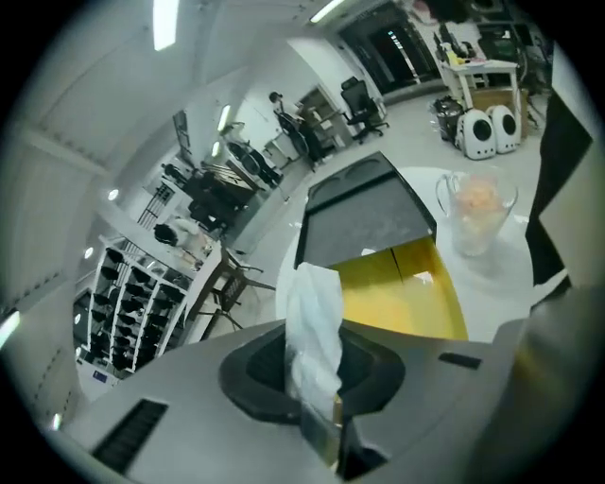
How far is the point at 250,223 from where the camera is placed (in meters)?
2.41

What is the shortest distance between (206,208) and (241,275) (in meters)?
2.67

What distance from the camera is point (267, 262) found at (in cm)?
184.1

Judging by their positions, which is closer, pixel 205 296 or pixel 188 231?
pixel 205 296

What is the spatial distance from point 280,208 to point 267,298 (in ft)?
5.80

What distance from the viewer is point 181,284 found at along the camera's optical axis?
1583 mm

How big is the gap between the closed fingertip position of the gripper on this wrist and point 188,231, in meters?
2.01

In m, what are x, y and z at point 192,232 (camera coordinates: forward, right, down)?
(1.508, -1.402, -0.155)

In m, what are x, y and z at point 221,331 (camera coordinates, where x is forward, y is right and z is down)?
(1.631, -1.150, 1.207)

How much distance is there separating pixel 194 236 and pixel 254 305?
3.782ft

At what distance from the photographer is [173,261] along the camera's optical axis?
5.462ft

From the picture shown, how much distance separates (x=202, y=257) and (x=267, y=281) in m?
0.93

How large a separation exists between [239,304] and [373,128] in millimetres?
3527

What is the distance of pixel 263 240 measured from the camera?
2.33 meters

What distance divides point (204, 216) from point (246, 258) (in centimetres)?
164.9

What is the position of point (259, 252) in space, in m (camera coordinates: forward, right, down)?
(2.156, -0.704, 0.132)

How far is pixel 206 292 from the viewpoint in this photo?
883 millimetres

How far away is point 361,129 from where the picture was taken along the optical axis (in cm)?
205.2

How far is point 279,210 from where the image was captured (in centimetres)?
263.4

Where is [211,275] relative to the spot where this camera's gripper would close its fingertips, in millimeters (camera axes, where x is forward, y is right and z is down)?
(777, -665, 166)

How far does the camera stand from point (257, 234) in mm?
2507

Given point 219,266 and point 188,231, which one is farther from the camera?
point 188,231

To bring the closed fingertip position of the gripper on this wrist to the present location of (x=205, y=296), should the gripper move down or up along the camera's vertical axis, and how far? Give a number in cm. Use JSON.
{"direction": "down", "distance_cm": 32.5}

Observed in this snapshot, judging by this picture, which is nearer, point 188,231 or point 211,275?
point 211,275
